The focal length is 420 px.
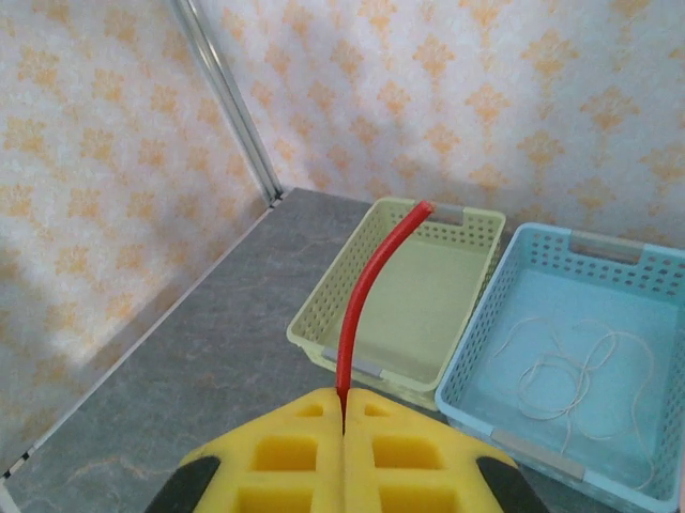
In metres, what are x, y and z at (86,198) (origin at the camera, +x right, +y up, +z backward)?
(-0.417, 0.088, -0.663)

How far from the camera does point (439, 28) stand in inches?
20.38

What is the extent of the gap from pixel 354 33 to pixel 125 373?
63.7cm

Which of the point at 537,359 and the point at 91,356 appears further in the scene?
the point at 91,356

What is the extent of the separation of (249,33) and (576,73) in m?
0.507

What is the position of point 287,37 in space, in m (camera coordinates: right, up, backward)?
(-0.094, 0.341, -0.659)

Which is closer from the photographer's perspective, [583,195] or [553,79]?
[553,79]

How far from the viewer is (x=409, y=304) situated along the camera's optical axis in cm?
62.8

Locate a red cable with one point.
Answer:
[367,289]

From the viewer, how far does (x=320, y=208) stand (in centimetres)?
85.5

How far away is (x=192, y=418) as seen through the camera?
1.931ft

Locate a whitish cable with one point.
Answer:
[567, 374]

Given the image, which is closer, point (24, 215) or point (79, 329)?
point (24, 215)

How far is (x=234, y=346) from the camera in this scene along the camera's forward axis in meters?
0.659

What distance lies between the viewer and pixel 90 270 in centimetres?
69.7

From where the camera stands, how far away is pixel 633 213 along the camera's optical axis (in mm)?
544

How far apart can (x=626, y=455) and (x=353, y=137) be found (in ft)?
1.911

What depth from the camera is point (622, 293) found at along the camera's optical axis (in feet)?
1.796

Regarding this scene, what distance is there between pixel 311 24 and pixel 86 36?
332mm
